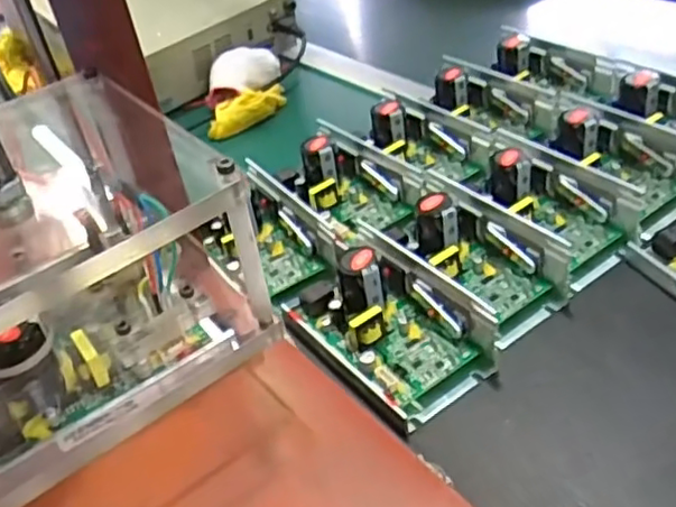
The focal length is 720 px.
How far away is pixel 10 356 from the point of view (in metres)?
0.310

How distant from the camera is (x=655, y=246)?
0.485 metres

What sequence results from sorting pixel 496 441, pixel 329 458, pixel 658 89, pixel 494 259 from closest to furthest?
pixel 329 458
pixel 496 441
pixel 494 259
pixel 658 89

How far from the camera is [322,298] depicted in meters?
0.471

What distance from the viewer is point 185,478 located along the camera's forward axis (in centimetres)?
31.0

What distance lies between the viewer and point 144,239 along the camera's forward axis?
0.831ft

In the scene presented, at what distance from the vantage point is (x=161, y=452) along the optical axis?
12.41 inches

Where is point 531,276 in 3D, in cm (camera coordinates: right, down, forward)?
(12.8, 1.5, 47.9)

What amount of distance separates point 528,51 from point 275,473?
49.5cm

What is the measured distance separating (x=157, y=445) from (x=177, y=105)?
67.6 centimetres

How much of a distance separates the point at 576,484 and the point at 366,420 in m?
0.135

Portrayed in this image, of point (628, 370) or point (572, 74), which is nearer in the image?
point (628, 370)

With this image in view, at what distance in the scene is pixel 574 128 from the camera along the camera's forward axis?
21.67 inches

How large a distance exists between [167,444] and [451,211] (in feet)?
0.826

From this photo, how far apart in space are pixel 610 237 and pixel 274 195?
9.59 inches

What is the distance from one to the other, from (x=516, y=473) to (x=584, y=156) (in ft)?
0.876

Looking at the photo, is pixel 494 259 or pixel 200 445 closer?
pixel 200 445

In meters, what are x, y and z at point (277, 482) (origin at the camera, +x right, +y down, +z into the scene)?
(-0.026, 0.099, 0.309)

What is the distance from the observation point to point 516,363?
0.443m

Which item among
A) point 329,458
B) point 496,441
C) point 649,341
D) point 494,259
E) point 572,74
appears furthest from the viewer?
point 572,74

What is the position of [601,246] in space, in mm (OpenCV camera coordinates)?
(180, -5, 496)

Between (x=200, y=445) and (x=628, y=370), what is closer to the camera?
(x=200, y=445)

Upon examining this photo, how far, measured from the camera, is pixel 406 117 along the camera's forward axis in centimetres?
61.8
